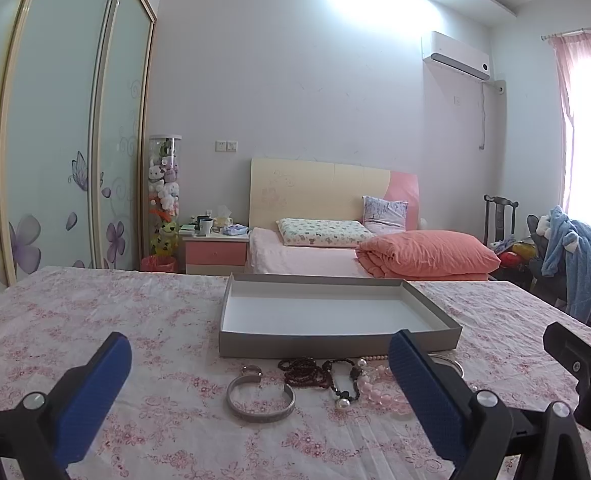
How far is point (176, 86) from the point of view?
212.6 centimetres

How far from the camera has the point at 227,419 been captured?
23.7 centimetres

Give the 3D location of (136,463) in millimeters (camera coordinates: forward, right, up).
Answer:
(166, -115, -169)

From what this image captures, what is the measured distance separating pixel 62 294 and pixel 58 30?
3.943 feet

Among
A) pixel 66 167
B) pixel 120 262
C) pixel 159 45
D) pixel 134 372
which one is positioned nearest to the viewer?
pixel 134 372

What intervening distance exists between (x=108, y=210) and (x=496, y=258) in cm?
223.3

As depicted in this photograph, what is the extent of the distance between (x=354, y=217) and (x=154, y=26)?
236.3 cm

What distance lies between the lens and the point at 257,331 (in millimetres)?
398

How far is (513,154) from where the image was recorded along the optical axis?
2571 millimetres

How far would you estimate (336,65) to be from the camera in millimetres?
2337

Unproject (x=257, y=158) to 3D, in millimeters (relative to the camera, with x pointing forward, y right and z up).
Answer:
(2339, -285, 629)

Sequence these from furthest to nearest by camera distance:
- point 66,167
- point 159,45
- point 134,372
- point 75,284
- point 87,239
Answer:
1. point 159,45
2. point 87,239
3. point 66,167
4. point 75,284
5. point 134,372

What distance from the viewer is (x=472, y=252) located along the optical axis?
143.5 cm

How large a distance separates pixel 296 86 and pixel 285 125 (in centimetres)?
35.0

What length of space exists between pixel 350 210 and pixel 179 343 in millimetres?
2283

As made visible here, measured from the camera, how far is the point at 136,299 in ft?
1.465

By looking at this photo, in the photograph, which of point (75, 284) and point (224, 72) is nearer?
point (75, 284)

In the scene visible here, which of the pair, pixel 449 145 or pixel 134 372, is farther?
pixel 449 145

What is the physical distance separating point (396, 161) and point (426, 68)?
1.036 meters

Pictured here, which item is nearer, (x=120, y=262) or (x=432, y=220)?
(x=120, y=262)

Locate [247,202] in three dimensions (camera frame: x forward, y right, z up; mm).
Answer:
(2433, -377, 300)

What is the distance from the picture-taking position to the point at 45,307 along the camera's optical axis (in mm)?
355

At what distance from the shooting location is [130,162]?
195.5cm
